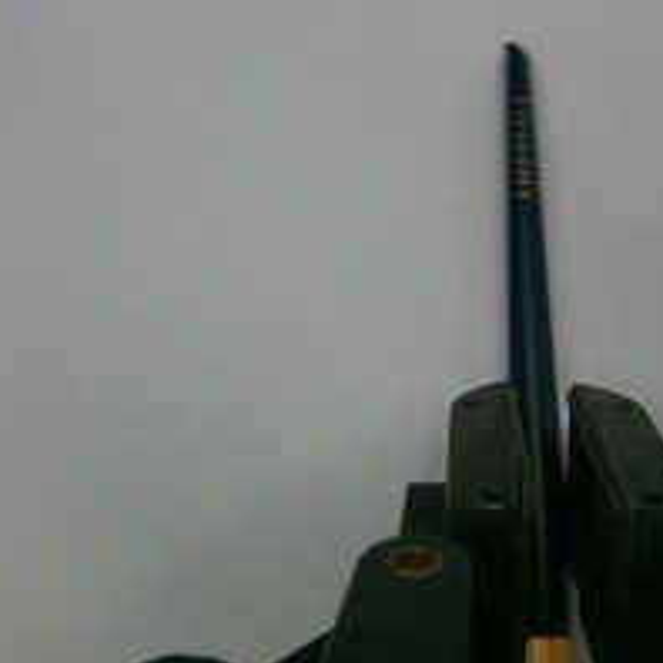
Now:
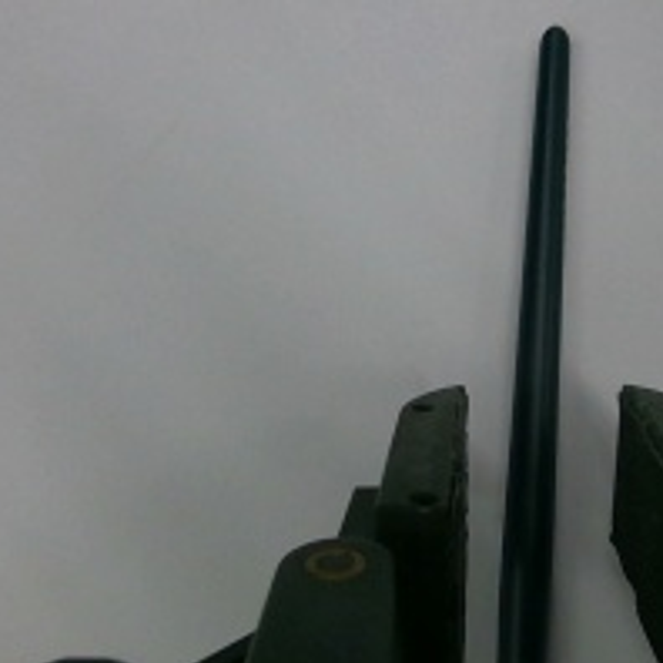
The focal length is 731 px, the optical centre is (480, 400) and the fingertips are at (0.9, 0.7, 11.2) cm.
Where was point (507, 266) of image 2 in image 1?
[492, 272]
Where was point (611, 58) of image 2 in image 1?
[568, 74]
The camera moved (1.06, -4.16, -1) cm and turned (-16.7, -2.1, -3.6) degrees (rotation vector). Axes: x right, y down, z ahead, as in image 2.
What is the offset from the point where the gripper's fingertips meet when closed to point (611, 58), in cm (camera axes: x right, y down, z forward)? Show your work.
In image 1: (568, 74)
Lens distortion: small
With the camera's turn undone = (568, 74) rotated by (16.7, 2.1, 3.6) degrees = (649, -224)
Parallax in y = -224 - 58 = -282 px
Pixels from centre = -224 - 400 = -624 px
Depth = (focal length × move down - pixels from centre × move ahead) / parallax = (731 × (-4.16) - (-624) × (-1)) / (-282) = (-3040.96 - 624) / (-282) = -3664.96 / (-282) = 13.0 cm
Right of the camera = (x - centre x) × depth / focal length = (611 - 480) × 13.0 / 731 = 2.3 cm
Down from the camera = (y - centre y) × depth / focal length = (58 - 400) × 13.0 / 731 = -6.1 cm
Offset = (right, down, depth) - fingertips = (2.3, -6.1, 13.0) - (0.9, 0.7, 11.2) = (1.4, -6.8, 1.8) cm
Is that point where the fingertips would close? no
